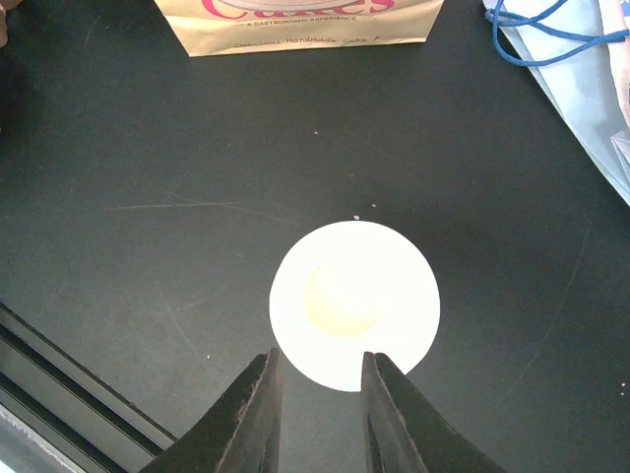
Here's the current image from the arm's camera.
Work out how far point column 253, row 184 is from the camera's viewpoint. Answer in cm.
32.3 centimeters
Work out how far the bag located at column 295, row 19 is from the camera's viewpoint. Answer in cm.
28.2 centimeters
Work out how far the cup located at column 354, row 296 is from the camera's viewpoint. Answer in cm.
30.4 centimeters
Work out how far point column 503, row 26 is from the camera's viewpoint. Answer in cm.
29.4 centimeters
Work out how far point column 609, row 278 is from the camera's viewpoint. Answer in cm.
30.5 centimeters
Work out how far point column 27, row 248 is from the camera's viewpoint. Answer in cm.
32.0 centimeters
